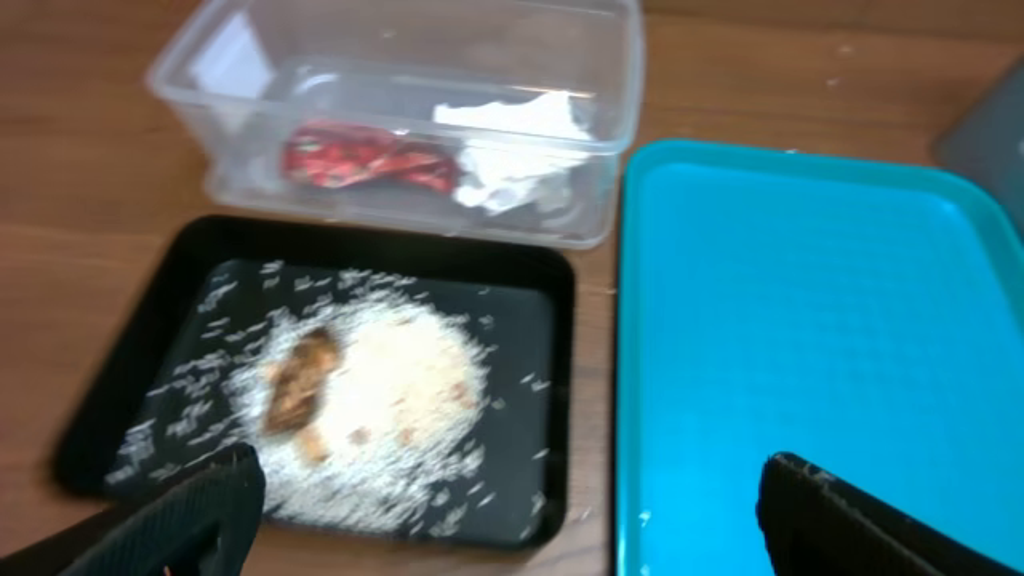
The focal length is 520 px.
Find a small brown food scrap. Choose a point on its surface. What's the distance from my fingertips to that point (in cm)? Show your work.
Where the fingertips would meet: pixel (508, 473), depth: about 9.5 cm
Small brown food scrap: pixel (300, 373), depth: about 31.3 cm
Ahead = object depth - fingertip depth = 31.3 - 9.5 = 21.8 cm
Right of the fingertips: about -12.8 cm
Down from the fingertips: about 1.7 cm
Straight-line distance = sqrt(ahead^2 + right^2 + down^2) = sqrt(21.8^2 + (-12.8)^2 + 1.7^2) = 25.3 cm
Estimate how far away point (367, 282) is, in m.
0.368
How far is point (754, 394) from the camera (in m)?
0.333
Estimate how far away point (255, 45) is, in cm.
42.1
